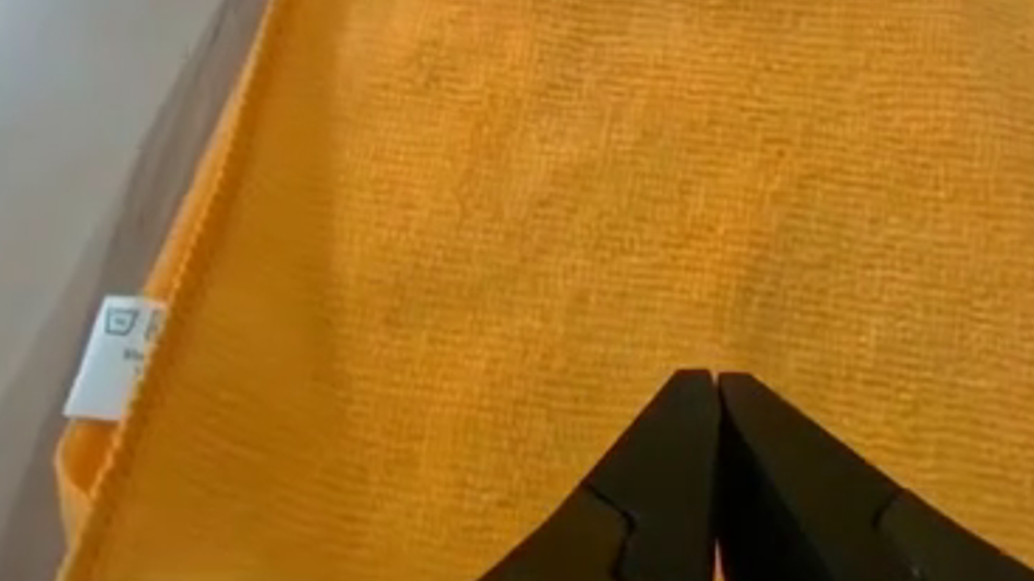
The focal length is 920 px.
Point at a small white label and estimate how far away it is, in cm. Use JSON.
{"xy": [128, 322], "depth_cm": 16.0}
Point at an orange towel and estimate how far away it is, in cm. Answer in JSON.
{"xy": [798, 63], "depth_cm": 17.0}
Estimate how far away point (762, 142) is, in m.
0.166
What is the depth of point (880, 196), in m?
0.161
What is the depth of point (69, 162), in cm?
17.2
